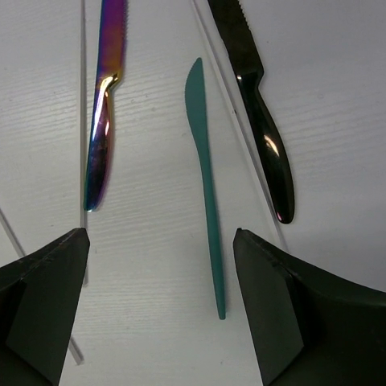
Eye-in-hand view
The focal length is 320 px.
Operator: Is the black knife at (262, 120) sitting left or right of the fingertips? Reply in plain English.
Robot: The black knife at (262, 120)? right.
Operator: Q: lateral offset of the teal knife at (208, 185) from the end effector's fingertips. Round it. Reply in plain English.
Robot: It comes to 4 centimetres right.
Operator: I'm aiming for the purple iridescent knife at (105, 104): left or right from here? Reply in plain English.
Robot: My answer: left.
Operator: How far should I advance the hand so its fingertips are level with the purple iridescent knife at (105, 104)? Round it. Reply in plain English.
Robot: Close to 12 centimetres.
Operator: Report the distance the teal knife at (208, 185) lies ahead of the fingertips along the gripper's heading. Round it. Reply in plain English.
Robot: 7 centimetres.
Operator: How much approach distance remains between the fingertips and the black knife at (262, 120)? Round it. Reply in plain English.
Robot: 9 centimetres or so.
